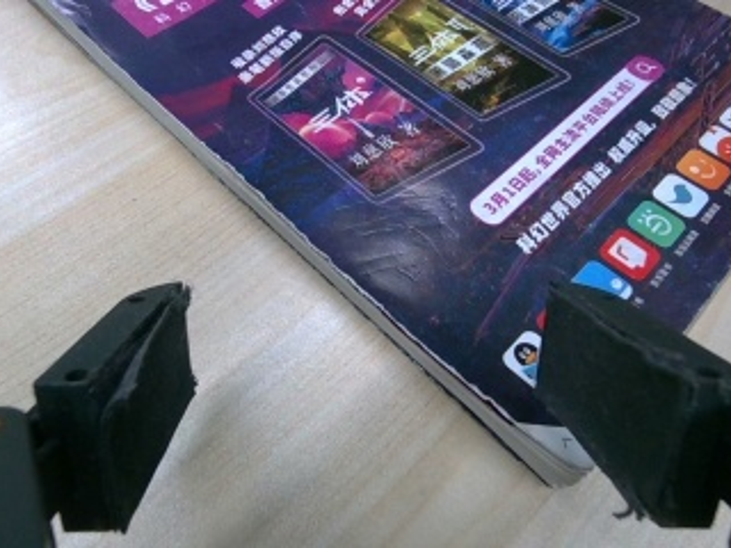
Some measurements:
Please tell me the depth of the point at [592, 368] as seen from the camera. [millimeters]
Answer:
79 mm
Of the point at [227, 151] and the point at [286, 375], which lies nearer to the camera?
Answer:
the point at [286, 375]
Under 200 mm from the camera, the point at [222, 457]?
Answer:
yep
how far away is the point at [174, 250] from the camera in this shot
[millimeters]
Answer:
132 mm
